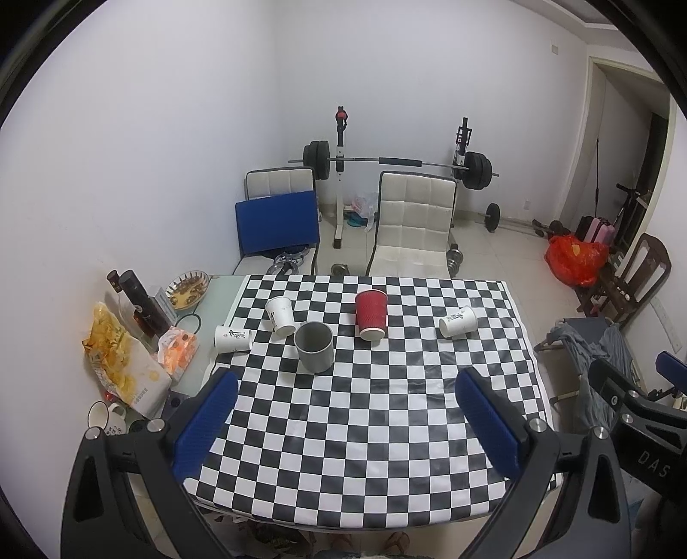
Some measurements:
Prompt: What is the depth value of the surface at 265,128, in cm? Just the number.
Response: 163.1

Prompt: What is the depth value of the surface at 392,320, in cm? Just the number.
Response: 76.2

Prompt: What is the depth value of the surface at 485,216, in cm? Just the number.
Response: 258.6

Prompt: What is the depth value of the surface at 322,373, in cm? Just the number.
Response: 64.6

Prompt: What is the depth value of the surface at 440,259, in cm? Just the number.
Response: 146.4

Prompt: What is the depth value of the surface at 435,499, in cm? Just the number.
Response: 40.9

